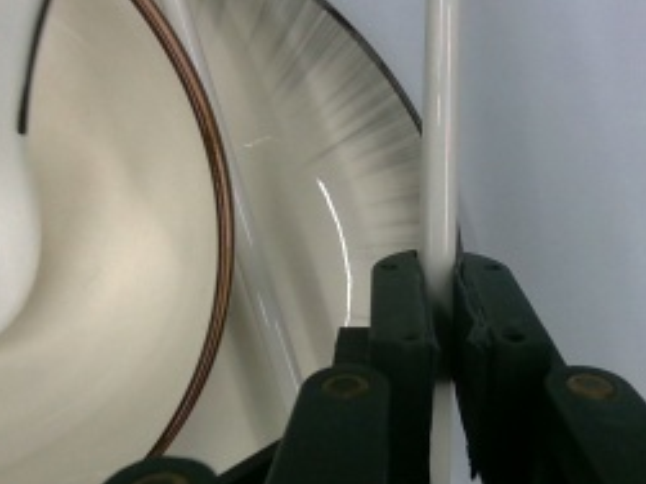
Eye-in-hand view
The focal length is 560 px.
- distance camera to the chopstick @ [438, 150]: 0.09 m
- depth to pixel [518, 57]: 0.16 m
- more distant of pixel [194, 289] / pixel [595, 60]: pixel [595, 60]
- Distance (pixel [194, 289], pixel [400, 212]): 0.06 m
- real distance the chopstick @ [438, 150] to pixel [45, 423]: 0.12 m
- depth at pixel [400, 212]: 0.15 m
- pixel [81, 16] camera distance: 0.13 m
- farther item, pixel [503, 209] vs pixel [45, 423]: pixel [503, 209]
